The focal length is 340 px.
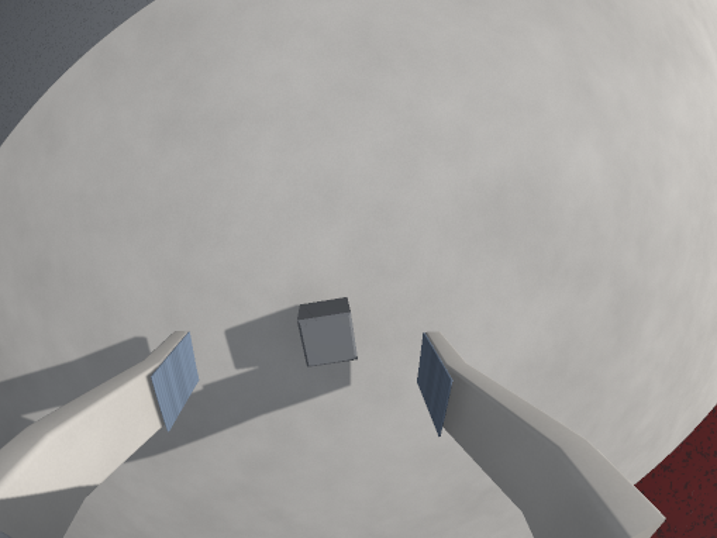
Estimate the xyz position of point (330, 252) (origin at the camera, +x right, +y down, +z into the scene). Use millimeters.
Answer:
(-12, -7, 138)

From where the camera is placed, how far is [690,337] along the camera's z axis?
0.602 feet

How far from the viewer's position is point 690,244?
16.2cm

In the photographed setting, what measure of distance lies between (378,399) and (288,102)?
0.461 ft

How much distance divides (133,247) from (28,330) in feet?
0.333

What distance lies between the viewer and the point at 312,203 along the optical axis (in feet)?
0.437

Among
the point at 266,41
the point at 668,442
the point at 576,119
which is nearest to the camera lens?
the point at 266,41

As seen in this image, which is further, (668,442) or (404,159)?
(668,442)

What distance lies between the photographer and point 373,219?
5.40 inches

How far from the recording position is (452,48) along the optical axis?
0.405 ft

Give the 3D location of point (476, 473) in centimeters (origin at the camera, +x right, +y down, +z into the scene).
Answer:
(7.9, 12.9, 18.0)

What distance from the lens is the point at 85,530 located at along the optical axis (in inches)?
6.67

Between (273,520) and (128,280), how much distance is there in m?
0.175

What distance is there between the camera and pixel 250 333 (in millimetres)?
143

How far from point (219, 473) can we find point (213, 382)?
2.66 inches

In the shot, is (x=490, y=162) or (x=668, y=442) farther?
(x=668, y=442)

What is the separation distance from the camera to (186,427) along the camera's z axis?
0.151m
